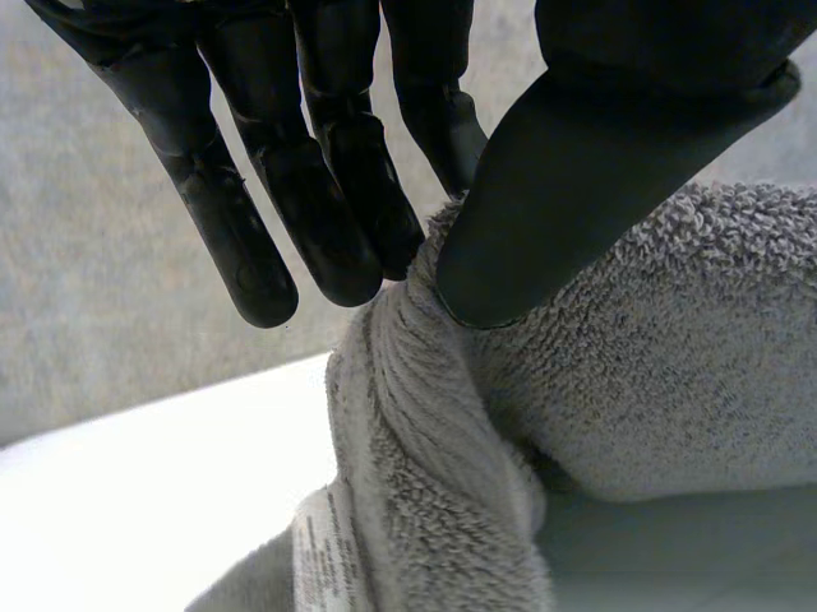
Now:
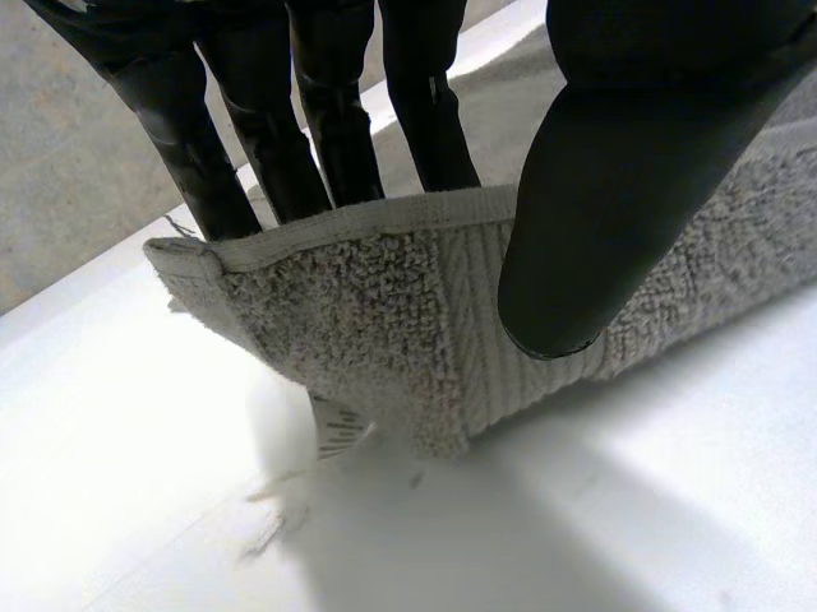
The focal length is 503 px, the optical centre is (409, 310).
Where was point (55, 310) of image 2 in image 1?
[87, 456]
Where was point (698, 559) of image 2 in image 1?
out of view
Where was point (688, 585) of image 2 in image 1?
out of view
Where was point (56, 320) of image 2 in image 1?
[83, 471]
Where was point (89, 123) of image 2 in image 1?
[193, 292]
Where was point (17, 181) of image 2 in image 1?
[112, 324]
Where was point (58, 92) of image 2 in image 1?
[179, 263]
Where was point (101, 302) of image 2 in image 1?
[130, 469]
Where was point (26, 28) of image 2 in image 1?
[179, 214]
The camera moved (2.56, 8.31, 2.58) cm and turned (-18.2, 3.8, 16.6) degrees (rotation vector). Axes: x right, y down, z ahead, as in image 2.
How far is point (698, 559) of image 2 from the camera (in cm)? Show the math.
Match in image 1: out of view, so can't triangulate
Depth ~ 14.8 cm
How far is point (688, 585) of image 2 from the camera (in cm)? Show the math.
Match in image 1: out of view, so can't triangulate
Depth ~ 14.4 cm
